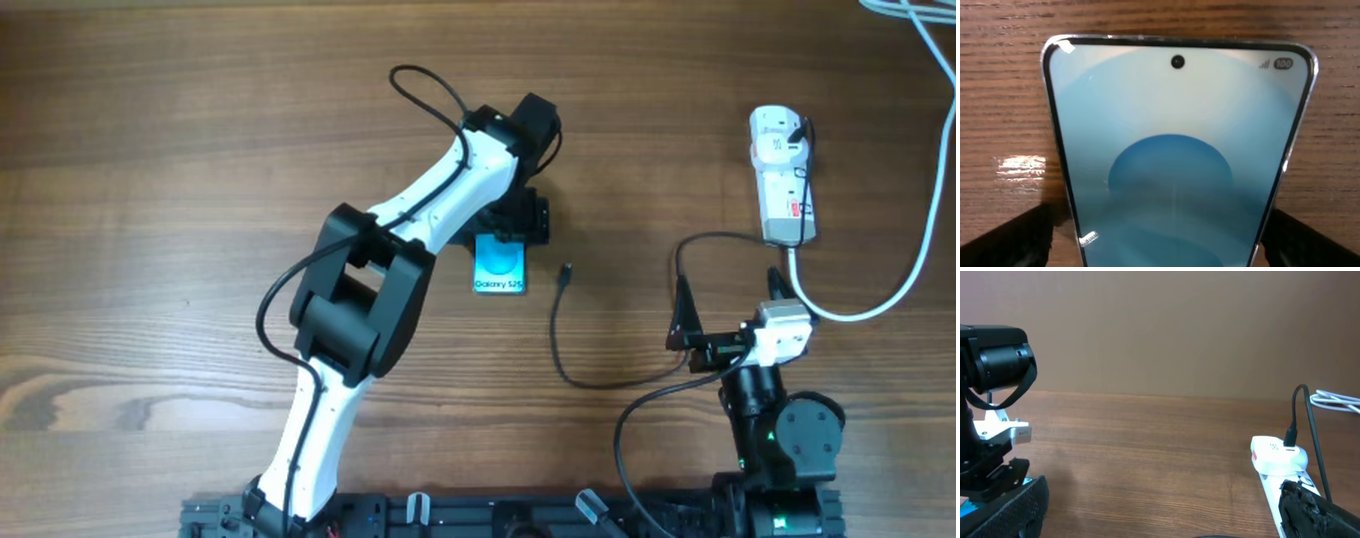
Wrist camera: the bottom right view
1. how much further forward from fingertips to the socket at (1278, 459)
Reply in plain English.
About 19.3 centimeters.
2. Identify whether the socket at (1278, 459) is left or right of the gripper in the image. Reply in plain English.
Should be right.
